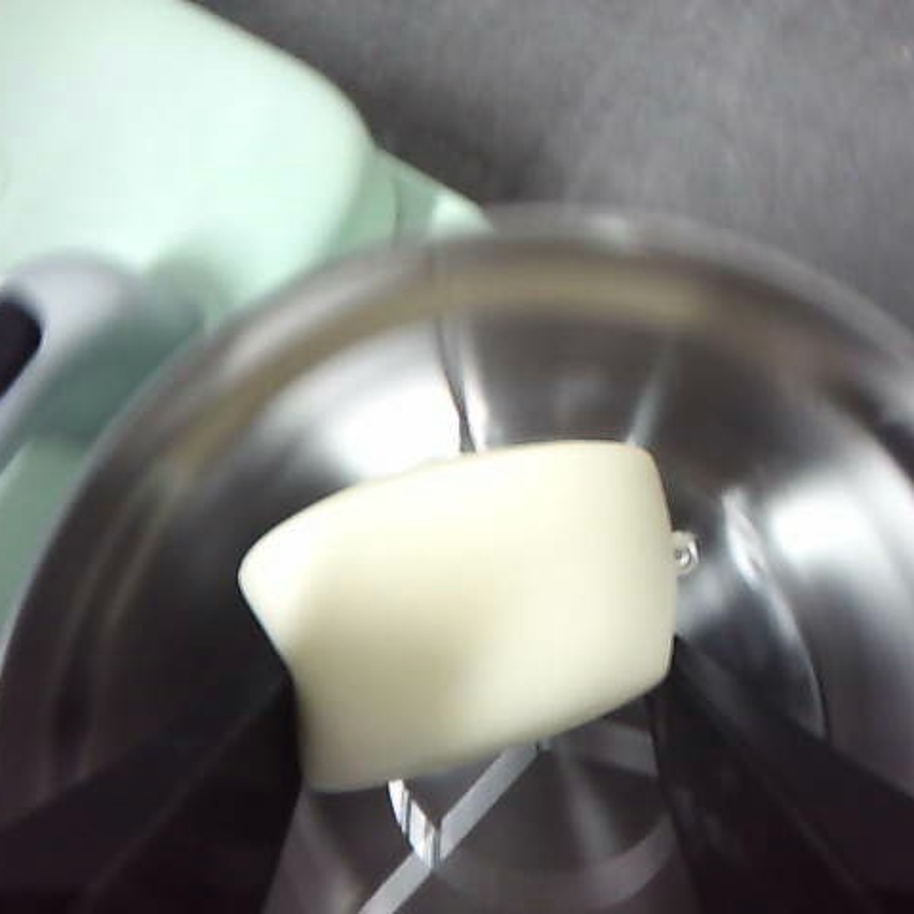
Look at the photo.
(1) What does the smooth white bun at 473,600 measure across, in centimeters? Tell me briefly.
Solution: Close to 3.5 centimetres.
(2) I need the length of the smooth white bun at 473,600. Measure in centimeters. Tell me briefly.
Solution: 5.0 centimetres.
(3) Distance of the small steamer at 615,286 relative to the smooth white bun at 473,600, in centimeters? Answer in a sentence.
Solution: I'd say 5.3 centimetres.
